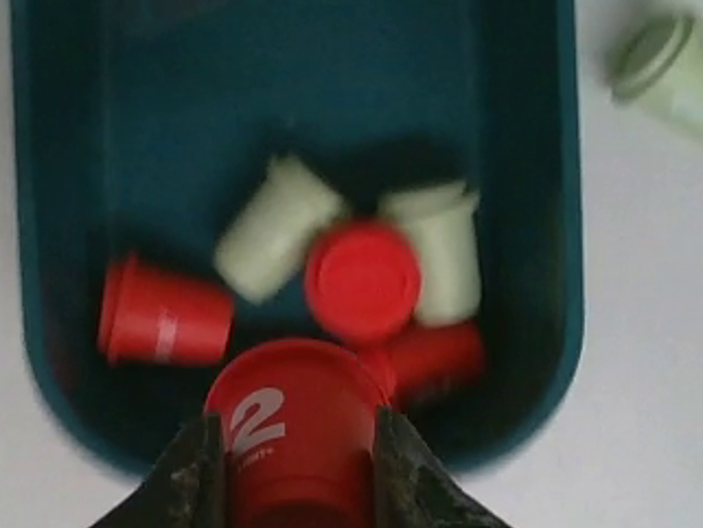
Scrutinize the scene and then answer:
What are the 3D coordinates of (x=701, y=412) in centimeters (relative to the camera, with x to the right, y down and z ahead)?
(12.7, 5.5, 32.6)

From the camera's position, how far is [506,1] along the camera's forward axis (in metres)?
0.291

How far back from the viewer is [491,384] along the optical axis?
0.284 m

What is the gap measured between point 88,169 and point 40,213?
51mm

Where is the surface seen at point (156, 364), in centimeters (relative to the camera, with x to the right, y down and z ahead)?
(-7.0, 3.6, 30.3)

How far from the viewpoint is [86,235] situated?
0.948 ft

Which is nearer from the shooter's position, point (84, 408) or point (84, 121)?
point (84, 408)

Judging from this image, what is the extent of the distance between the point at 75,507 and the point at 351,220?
14.7cm

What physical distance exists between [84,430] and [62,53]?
121 millimetres

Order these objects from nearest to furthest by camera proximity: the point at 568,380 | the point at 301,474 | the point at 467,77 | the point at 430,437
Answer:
1. the point at 301,474
2. the point at 568,380
3. the point at 430,437
4. the point at 467,77

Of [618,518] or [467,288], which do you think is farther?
[618,518]

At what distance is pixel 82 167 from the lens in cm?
28.7

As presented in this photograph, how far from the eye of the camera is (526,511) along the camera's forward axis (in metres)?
0.319

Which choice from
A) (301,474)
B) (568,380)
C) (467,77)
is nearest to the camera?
(301,474)

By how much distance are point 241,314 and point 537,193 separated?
0.110 m

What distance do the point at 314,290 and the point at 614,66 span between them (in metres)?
0.143

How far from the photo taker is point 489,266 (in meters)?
0.304

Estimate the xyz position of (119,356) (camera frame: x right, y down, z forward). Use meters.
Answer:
(-0.078, 0.031, 0.279)

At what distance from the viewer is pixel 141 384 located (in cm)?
30.1

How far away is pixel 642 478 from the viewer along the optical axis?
1.061ft

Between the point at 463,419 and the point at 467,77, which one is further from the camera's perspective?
the point at 467,77

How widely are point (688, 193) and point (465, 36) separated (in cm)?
10.0

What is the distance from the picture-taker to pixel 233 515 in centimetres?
12.1
